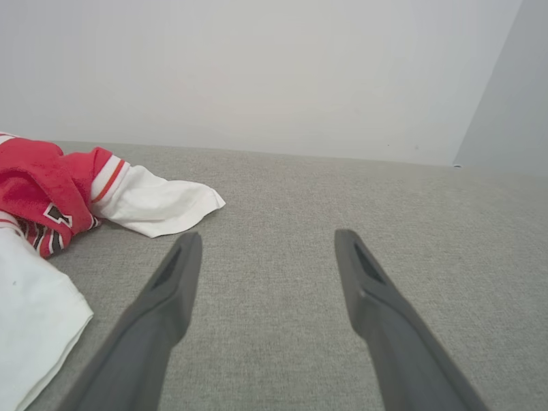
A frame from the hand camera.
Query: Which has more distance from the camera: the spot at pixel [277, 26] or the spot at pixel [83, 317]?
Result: The spot at pixel [277, 26].
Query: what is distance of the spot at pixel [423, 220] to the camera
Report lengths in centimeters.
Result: Roughly 34.3 centimeters.
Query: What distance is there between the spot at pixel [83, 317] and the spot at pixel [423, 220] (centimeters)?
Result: Roughly 30.6 centimeters.
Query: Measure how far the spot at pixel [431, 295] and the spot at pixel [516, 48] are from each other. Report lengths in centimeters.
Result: Roughly 66.0 centimeters.
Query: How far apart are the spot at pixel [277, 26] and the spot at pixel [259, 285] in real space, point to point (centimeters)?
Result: Roughly 48.2 centimeters.
